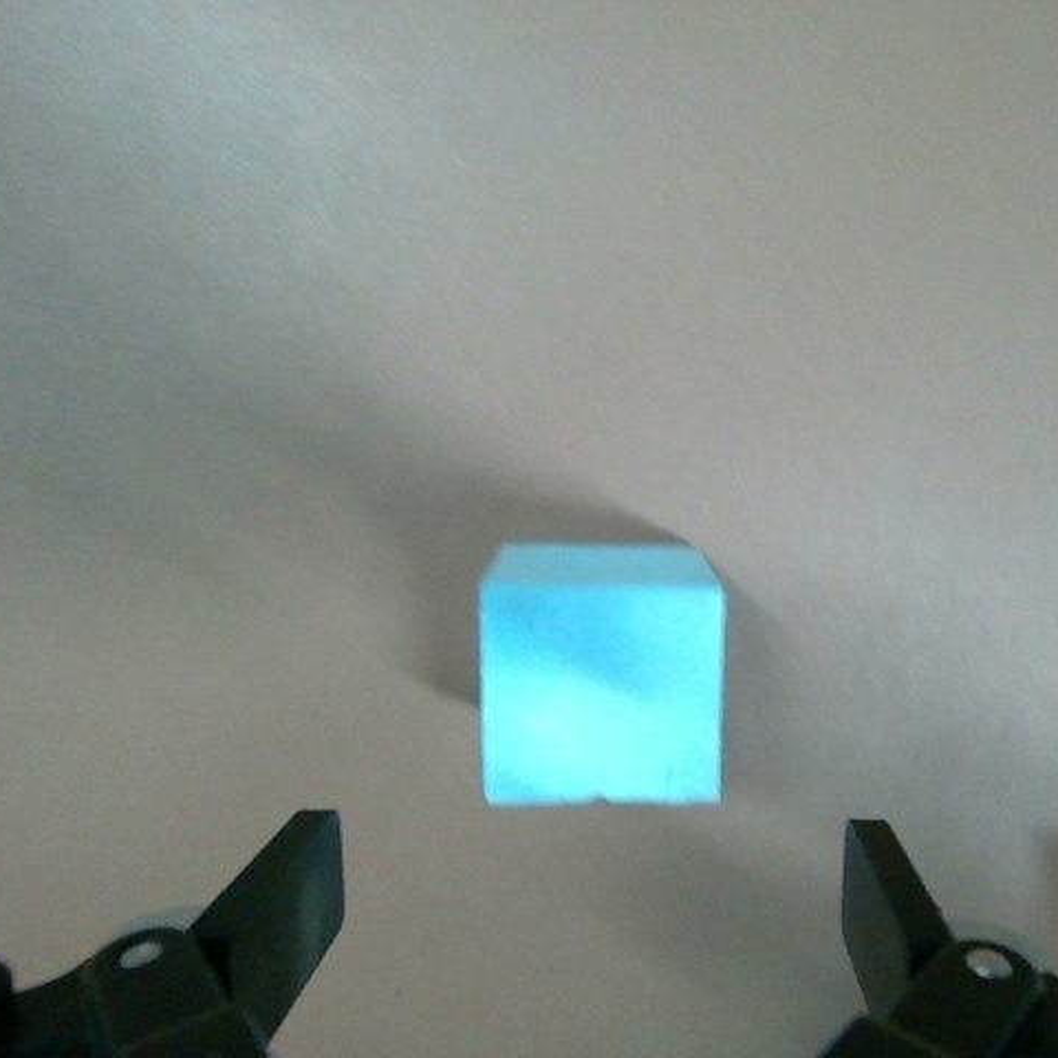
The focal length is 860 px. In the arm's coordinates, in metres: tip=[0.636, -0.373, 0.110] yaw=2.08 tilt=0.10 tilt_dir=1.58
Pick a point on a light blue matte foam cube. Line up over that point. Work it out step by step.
Light blue matte foam cube: pixel (600, 633)
Going straight down, the gripper lands at: (590, 751)
Error right in the image ≈ 0.003 m
Error up in the image ≈ 0.030 m
Image right, in the arm's axes = (cos(yaw), sin(yaw)) = (cos(2.08), sin(2.08)) = (-0.487, 0.873)
Image up, in the arm's axes = (-sin(yaw), cos(yaw)) = (-0.873, -0.487)
Move = error right · image right + error up · image up = 0.003 · (-0.487, 0.873) + 0.030 · (-0.873, -0.487) = (-0.028, -0.012) m
Target = tip + move = (0.636, -0.373) + (-0.028, -0.012) = (0.608, -0.385) m
Distance to move = √((-0.028)² + (-0.012)²) = 0.030 m
Lined up before the move (within 0.02 m)? 0.030 ≥ 0.02, so no
